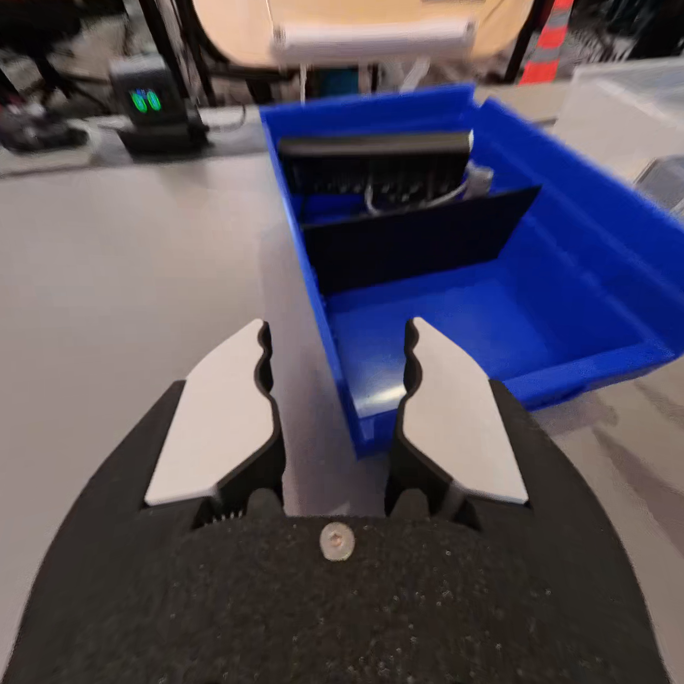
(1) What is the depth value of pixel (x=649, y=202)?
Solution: Around 173 millimeters.
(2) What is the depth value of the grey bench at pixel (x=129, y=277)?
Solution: Around 285 millimeters.
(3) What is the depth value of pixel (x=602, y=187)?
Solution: Around 193 millimeters.
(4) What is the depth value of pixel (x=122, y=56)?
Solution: Around 2647 millimeters.
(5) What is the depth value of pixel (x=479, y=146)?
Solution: Around 282 millimeters.
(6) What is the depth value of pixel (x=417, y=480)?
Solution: Around 70 millimeters.
